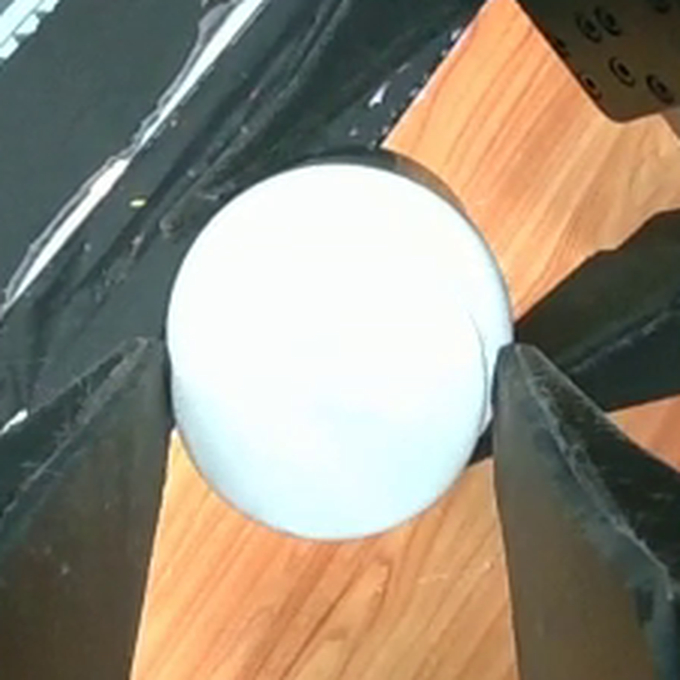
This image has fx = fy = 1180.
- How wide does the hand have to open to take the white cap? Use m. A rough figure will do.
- 0.04 m
